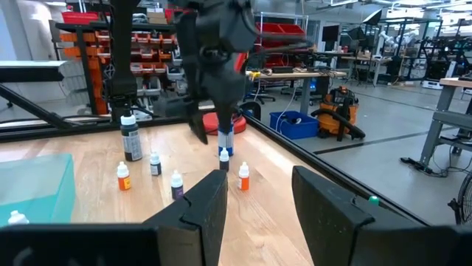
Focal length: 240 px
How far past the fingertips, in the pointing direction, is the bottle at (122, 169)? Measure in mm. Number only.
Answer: 258
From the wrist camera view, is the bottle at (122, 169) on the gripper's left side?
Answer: yep
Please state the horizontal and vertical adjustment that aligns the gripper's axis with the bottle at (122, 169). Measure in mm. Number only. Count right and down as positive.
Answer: -205, 142
